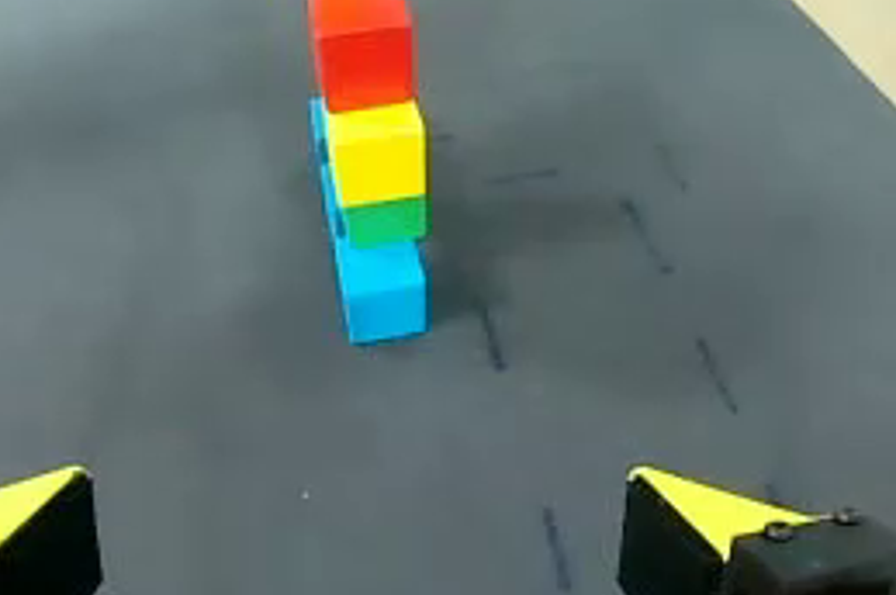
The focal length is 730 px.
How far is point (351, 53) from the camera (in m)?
0.224
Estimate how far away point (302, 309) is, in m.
0.296
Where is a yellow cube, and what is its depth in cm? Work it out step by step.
Position in the image: (375, 143)
Endpoints: (370, 107), (387, 203)
Size in pixels = sqrt((387 - 370)**2 + (203 - 107)**2) = 97 px
Actual size ~ 3.3 cm
Distance from the camera = focal length * actual size / size in pixels = 730 * 3.3 / 97 = 24.8 cm
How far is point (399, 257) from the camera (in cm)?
27.1
